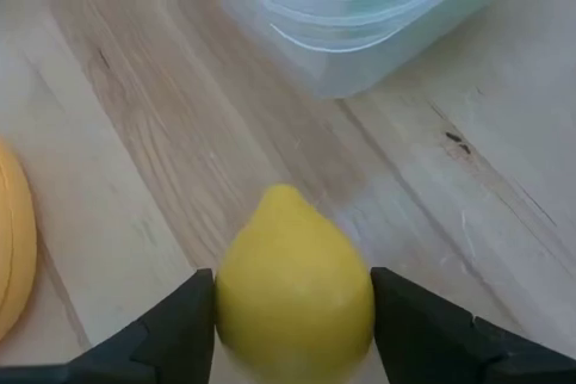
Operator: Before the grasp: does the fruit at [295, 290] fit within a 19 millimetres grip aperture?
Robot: no
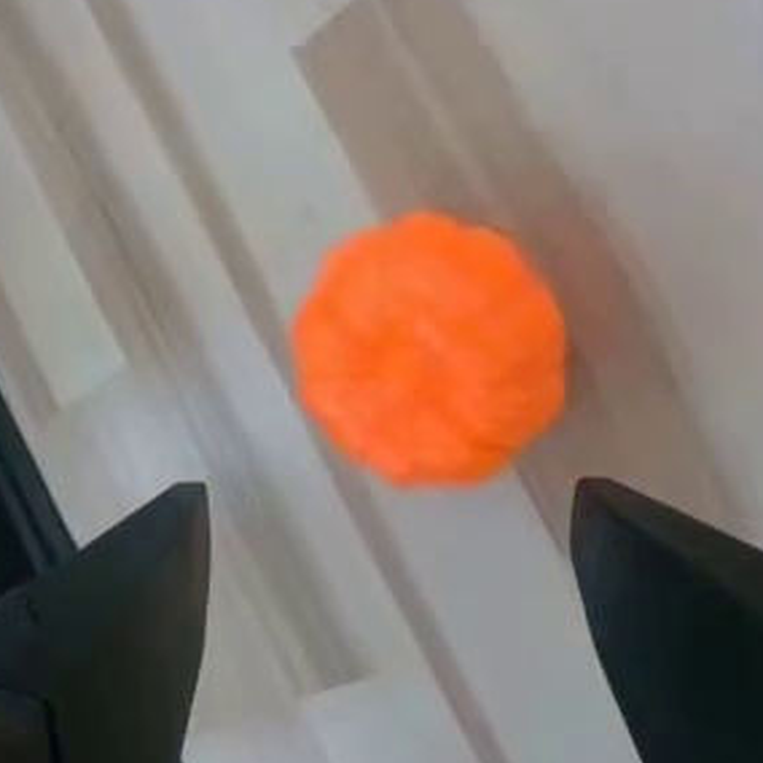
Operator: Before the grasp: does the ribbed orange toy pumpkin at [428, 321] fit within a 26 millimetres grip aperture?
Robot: no
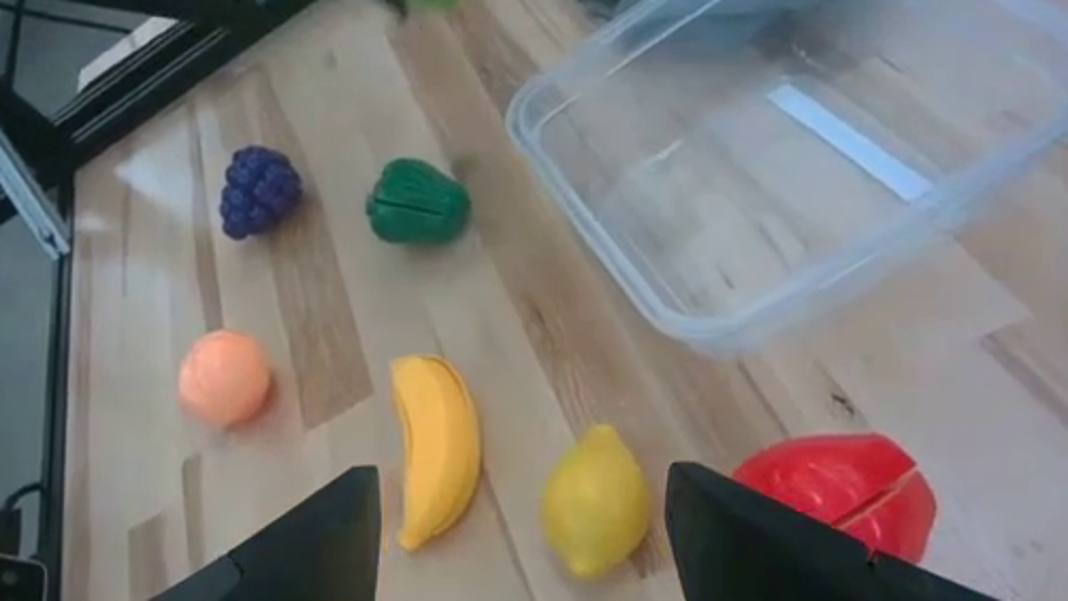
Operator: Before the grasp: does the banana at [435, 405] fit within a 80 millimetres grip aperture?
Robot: yes
